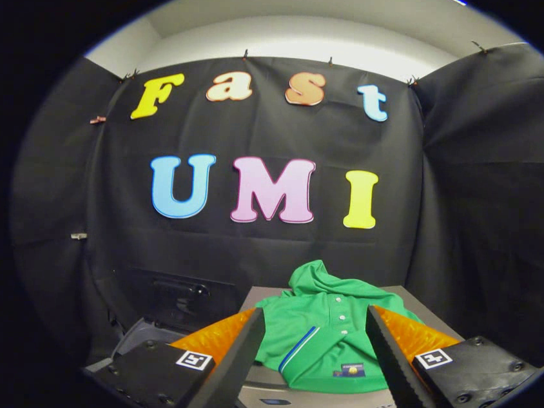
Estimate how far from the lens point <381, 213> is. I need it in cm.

89.0 centimeters

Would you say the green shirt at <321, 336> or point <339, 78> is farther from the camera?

point <339, 78>

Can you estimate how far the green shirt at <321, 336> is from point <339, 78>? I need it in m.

1.321 meters

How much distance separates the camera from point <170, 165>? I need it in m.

0.911 meters

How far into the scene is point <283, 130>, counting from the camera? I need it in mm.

949 millimeters

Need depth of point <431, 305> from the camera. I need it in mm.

657 millimeters

